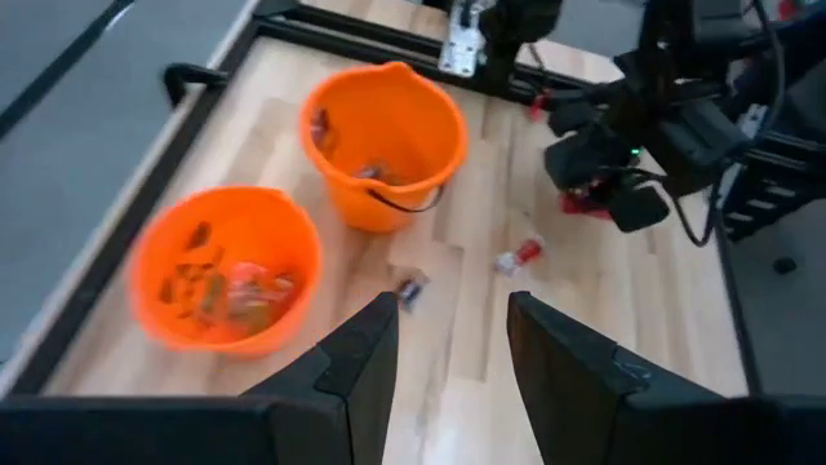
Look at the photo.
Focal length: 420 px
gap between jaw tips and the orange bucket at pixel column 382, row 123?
42.8 cm
